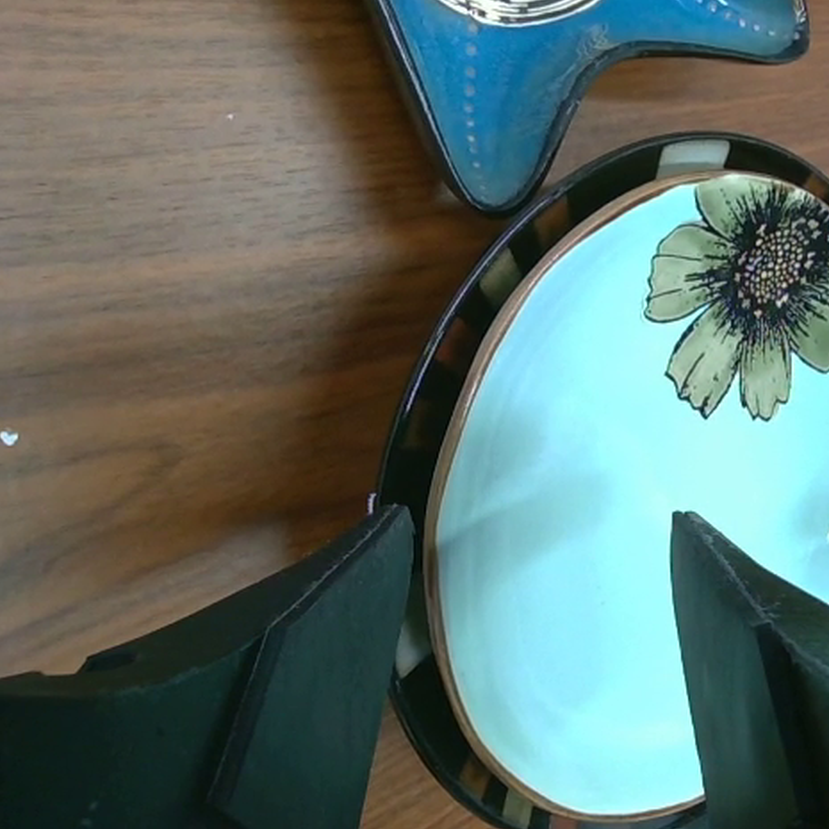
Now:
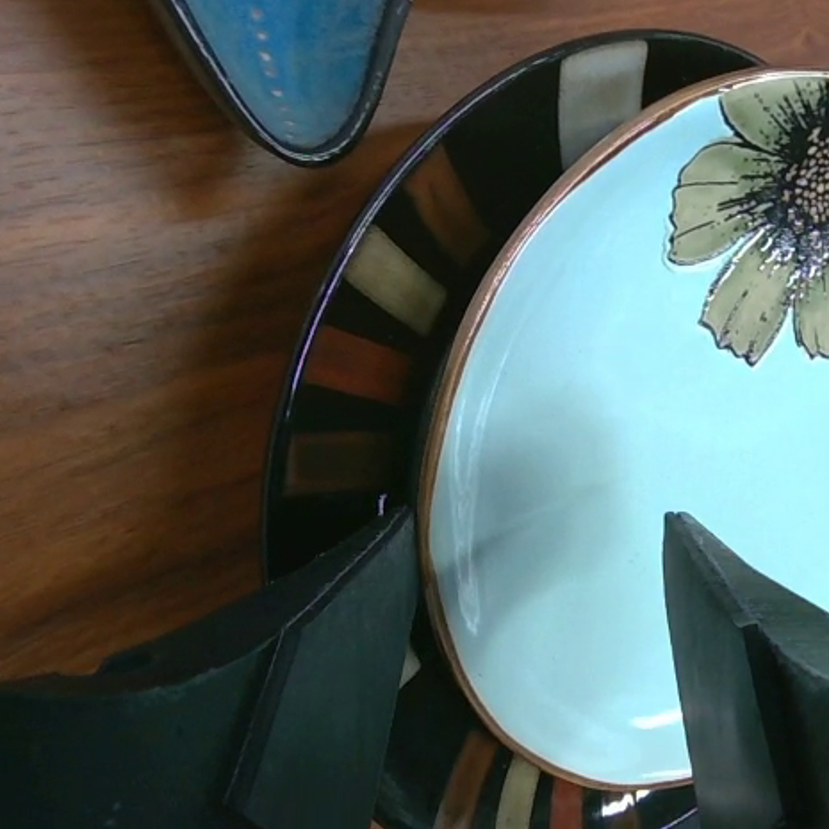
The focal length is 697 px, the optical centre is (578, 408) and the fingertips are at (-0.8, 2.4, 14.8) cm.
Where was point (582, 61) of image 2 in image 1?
[678, 149]
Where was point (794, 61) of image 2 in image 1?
out of view
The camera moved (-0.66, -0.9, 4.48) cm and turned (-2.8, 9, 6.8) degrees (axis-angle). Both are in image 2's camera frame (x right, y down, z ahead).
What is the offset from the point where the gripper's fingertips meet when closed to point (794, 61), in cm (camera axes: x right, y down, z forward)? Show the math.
Match in image 1: out of view, so can't triangulate
Estimated depth ≈ 30.9 cm
Right of the camera ≈ 9.7 cm
Down from the camera ≈ -15.6 cm
From the fingertips = (right, down, depth) - fingertips = (9.7, -15.6, 30.9) - (-0.8, 2.4, 14.8) = (10.5, -18.0, 16.1) cm
If I closed now, would that point be between the fingertips? no
